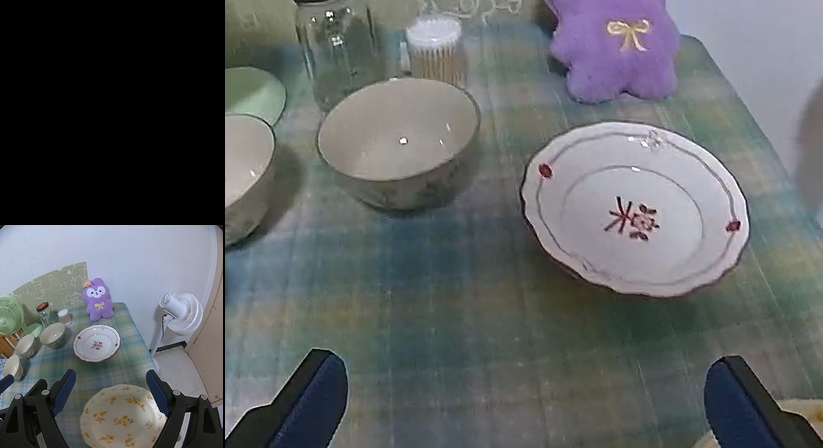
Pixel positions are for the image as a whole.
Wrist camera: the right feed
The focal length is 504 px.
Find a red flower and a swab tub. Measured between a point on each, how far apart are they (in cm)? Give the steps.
Red flower: pixel (626, 214), depth ~ 39.5 cm
Swab tub: pixel (437, 46), depth ~ 44.9 cm
Difference across the image ~ 22.7 cm
Depth difference = 44.9 - 39.5 = 5.4 cm
Total distance = sqrt(difference across the image**2 + depth difference**2) = sqrt(22.7**2 + 5.4**2) = 23.3 cm
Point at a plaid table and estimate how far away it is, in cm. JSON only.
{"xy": [487, 384], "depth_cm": 30.7}
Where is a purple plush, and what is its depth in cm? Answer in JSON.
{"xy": [614, 7], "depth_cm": 45.3}
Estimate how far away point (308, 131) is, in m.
0.467
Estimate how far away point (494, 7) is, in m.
0.568
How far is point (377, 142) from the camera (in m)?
0.404
